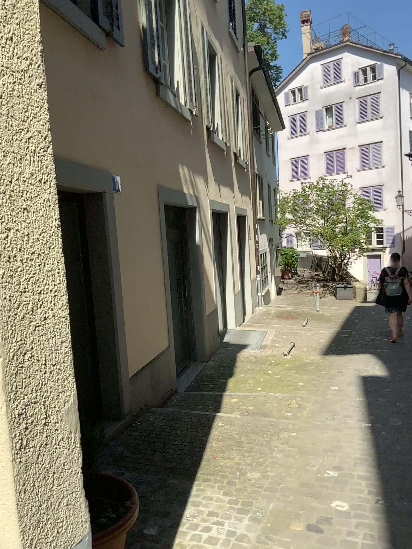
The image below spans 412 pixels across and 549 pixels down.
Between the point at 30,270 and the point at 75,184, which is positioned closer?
the point at 30,270

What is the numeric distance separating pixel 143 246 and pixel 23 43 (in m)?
3.74

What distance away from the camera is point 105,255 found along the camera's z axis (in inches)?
157

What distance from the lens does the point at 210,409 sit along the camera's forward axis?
15.6 ft

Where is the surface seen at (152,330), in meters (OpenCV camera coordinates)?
(-0.59, 0.63, 4.99)

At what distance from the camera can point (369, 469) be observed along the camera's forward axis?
3275 mm

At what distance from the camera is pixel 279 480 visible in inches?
124

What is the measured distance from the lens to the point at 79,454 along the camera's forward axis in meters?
1.37

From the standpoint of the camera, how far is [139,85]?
4.97 metres

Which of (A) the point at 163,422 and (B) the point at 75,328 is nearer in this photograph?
(B) the point at 75,328

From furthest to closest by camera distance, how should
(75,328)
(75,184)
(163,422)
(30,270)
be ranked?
(163,422)
(75,328)
(75,184)
(30,270)

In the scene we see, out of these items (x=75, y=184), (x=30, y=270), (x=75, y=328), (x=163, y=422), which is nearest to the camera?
(x=30, y=270)

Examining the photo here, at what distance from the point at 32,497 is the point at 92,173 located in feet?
9.69

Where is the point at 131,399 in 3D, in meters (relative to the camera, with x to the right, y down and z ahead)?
(-0.71, 1.18, 4.28)

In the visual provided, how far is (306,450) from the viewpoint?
144 inches

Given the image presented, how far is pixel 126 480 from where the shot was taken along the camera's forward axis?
3.16 meters

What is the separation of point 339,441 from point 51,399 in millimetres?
3195

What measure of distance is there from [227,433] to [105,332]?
1.41 meters

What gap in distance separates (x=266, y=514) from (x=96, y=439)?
1171 millimetres

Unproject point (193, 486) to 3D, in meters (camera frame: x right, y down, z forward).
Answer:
(-0.09, 1.43, 3.05)

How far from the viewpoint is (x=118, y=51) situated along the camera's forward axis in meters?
4.40

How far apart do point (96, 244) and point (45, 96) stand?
278cm
